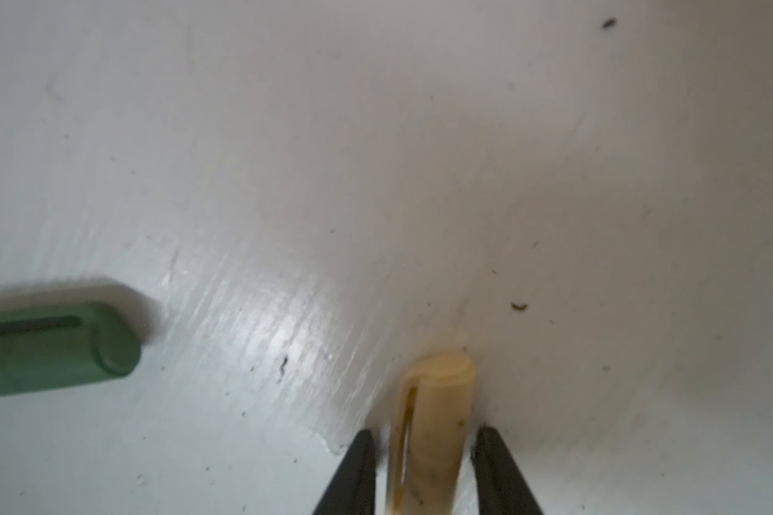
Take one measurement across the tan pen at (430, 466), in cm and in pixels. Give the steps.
Real size ≈ 1.8 cm
Opposite edges: (388, 459), (458, 472)
Apparent size = √((458 - 388)² + (472 - 459)²) = 71 px
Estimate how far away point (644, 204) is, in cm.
8.3
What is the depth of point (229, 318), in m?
0.09
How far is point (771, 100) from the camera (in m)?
0.08
